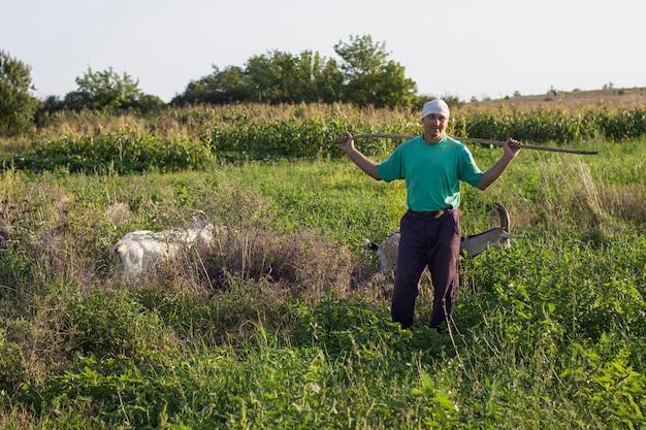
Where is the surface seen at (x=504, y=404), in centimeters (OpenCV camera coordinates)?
(91, 96, 331)

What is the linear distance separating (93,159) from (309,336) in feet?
41.4

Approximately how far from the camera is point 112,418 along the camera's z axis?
3.86 meters

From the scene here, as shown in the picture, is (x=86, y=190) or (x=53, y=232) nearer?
(x=53, y=232)

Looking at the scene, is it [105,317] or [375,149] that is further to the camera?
[375,149]

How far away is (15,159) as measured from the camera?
15.6 m

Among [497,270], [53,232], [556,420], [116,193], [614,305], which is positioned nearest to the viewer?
[556,420]

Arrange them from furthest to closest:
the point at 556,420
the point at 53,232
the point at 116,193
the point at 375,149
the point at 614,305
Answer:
the point at 375,149
the point at 116,193
the point at 53,232
the point at 614,305
the point at 556,420

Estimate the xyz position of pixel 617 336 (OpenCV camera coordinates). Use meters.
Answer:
(2.04, 0.84, 4.55)

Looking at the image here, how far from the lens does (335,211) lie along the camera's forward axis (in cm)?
902

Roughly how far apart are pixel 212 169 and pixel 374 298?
8.06 m

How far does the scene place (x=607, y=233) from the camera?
7574 mm

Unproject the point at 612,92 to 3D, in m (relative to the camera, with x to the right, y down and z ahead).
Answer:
(21.26, -9.02, 48.19)

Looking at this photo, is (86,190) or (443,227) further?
(86,190)

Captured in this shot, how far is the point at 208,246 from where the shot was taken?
6.61 metres

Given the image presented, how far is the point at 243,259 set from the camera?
606 cm

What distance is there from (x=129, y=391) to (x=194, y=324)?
1.36 metres

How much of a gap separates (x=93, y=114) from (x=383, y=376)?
94.3 feet

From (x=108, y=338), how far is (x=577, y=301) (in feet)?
11.5

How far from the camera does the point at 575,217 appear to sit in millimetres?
8516

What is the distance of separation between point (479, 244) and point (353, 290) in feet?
4.60

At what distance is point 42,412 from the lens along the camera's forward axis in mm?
3996

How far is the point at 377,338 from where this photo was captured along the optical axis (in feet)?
15.2
